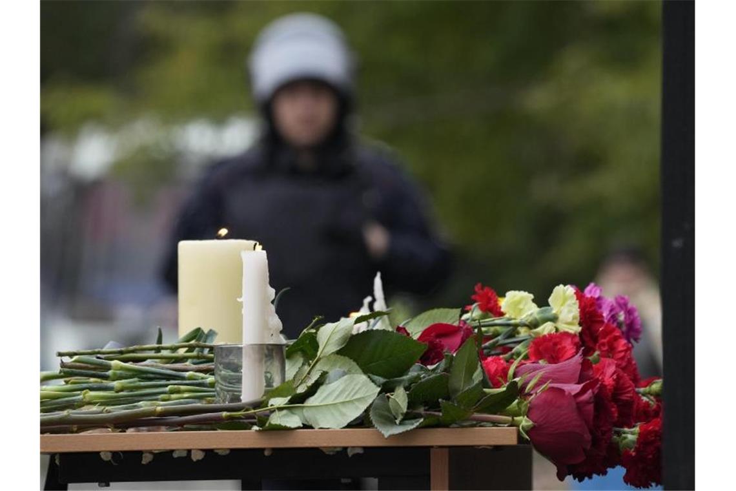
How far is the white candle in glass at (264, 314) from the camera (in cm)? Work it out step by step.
Edge pixels: (257, 244), (256, 400)
True size ≈ 14.2 cm
Apparent size = √((257 − 256)² + (400 − 244)²) = 156 px
Focal length ≈ 5270 px
Depth = focal length × true size / apparent size = 5270 × 14.2 / 156 = 479.7 cm
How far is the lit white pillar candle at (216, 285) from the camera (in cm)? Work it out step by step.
Edge pixels: (216, 238), (217, 344)
True size ≈ 10.2 cm
Apparent size = √((217 − 216)² + (344 − 238)²) = 106 px
Depth = focal length × true size / apparent size = 5270 × 10.2 / 106 = 507.1 cm
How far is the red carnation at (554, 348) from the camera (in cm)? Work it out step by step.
Edge pixels: (528, 349), (580, 347)
True size ≈ 4.9 cm
Apparent size = √((580 − 528)² + (349 − 347)²) = 52 px
Depth = focal length × true size / apparent size = 5270 × 4.9 / 52 = 496.6 cm
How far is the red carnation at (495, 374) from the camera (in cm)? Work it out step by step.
Edge pixels: (495, 356), (495, 388)
True size ≈ 3.0 cm
Apparent size = 388 − 356 = 32 px
Depth = focal length × true size / apparent size = 5270 × 3.0 / 32 = 494.1 cm
